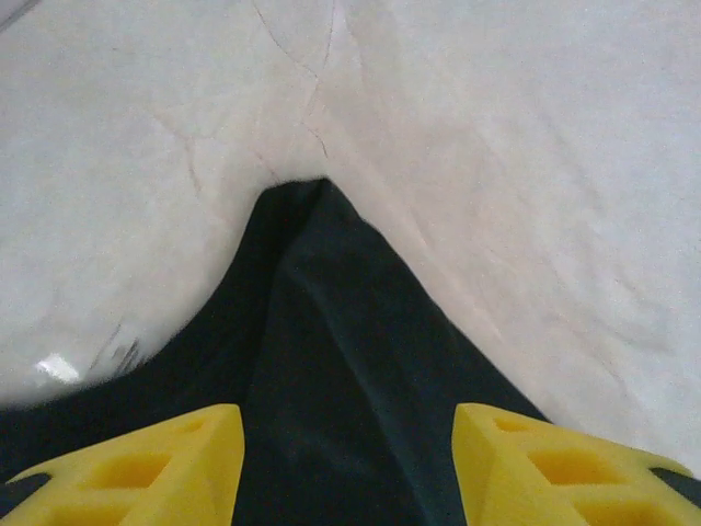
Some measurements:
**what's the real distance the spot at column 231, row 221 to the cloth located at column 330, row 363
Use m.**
0.081m

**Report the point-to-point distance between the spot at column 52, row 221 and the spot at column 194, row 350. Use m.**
0.080m

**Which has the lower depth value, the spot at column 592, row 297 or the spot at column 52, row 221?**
the spot at column 52, row 221

